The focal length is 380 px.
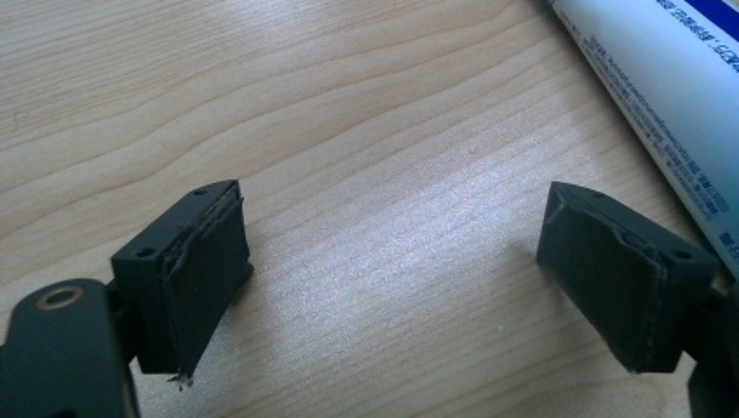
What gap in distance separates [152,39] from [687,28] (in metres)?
0.171

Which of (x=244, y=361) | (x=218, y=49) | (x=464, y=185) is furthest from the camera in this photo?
(x=218, y=49)

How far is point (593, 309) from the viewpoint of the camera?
7.7cm

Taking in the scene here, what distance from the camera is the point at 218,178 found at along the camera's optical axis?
0.113m

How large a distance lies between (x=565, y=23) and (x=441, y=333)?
120 mm

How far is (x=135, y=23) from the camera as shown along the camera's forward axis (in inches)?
5.50

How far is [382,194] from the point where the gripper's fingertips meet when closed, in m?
0.009

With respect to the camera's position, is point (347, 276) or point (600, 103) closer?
point (347, 276)

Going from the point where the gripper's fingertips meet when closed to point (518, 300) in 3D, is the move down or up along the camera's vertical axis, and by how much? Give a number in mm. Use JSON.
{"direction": "down", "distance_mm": 22}

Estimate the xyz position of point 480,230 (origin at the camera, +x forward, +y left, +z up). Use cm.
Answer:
(10.8, -3.2, -0.6)

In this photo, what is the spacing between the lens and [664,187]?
4.55 inches

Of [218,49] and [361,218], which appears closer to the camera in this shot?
[361,218]

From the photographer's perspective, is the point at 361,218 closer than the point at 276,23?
Yes

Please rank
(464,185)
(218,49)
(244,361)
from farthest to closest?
(218,49)
(464,185)
(244,361)

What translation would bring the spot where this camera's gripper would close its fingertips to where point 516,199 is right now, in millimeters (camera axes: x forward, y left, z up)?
(1, -34, 5)

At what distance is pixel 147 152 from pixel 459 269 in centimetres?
10.0

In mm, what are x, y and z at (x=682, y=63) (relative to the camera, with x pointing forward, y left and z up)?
(103, -86, 40)

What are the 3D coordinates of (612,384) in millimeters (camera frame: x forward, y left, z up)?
(92, -60, -43)

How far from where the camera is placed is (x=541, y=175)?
116mm

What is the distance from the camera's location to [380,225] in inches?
4.26

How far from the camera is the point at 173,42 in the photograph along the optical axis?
136 millimetres

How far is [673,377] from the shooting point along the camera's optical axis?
0.304ft

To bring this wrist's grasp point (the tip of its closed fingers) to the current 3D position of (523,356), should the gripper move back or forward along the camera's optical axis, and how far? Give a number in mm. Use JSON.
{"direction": "back", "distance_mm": 17}

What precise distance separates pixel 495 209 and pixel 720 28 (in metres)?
0.077

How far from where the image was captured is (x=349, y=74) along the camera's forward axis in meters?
0.131

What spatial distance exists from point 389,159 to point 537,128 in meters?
0.051

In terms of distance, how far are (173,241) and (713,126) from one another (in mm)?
129
